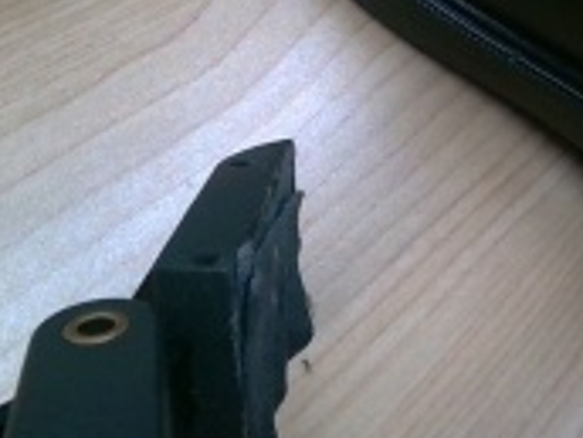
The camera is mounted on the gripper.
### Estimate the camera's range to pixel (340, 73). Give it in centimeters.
16.0 centimetres

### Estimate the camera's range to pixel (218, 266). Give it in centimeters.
7.5 centimetres

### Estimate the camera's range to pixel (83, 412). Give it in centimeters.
6.3 centimetres

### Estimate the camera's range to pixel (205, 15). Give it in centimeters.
15.8 centimetres

